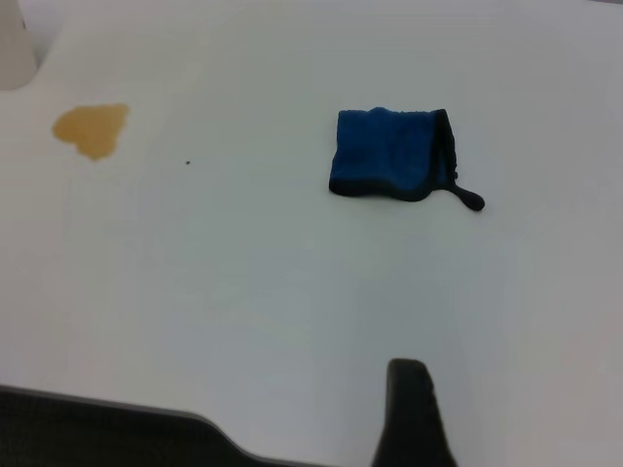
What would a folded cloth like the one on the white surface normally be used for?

Wiping or cleaning

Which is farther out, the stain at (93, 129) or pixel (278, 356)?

stain at (93, 129)

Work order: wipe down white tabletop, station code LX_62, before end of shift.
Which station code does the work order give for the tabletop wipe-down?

The work order gives the station code LX_62.

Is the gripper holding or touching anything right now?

No, nothing visible

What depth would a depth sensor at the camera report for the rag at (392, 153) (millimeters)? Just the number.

587

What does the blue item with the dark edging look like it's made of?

Soft fabric

